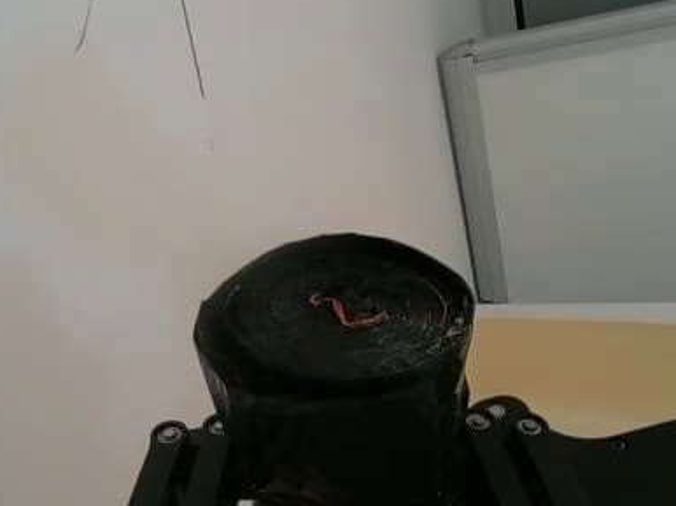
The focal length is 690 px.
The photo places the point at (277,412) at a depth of 123 mm.
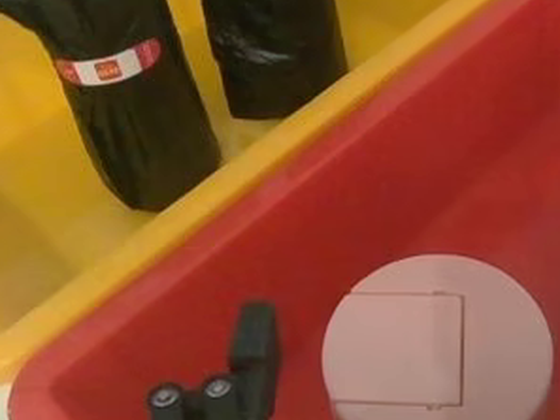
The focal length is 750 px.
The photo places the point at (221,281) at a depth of 209 mm.
